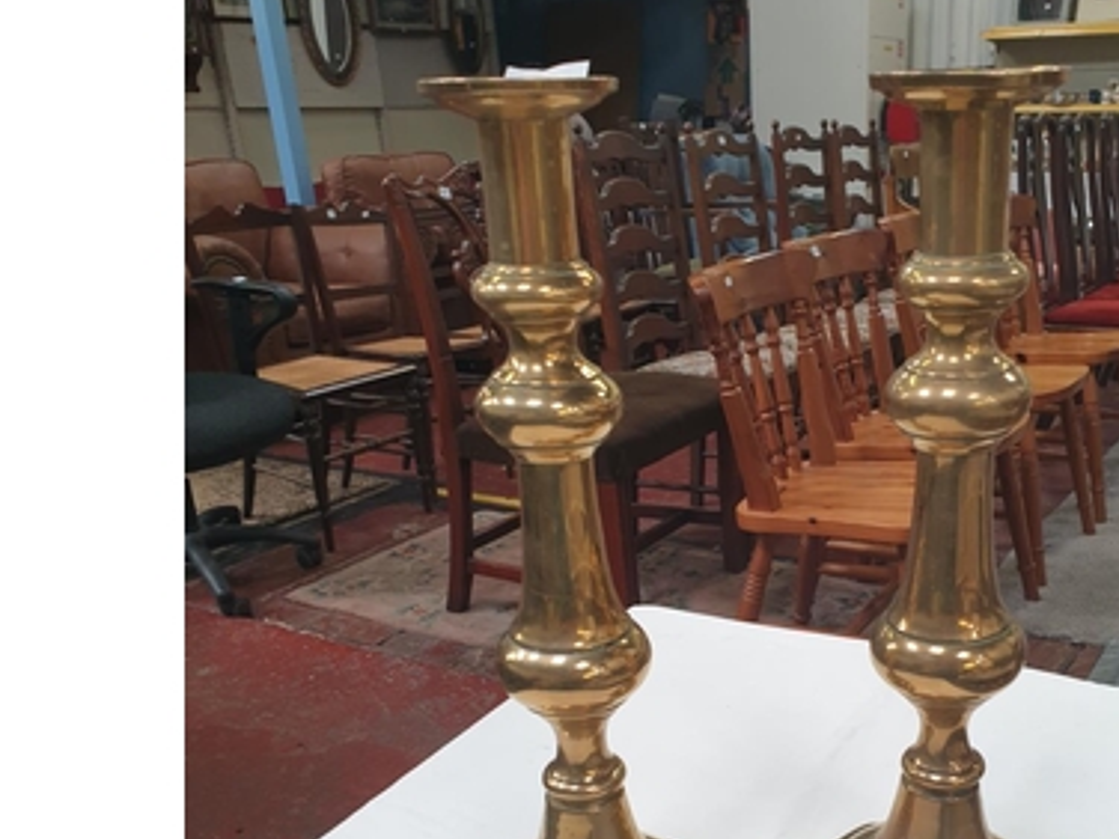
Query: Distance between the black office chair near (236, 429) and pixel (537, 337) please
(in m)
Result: about 2.31 meters
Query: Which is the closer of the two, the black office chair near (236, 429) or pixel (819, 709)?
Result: pixel (819, 709)
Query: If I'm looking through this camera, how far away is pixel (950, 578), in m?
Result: about 1.69 meters
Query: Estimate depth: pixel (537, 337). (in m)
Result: about 1.66 meters
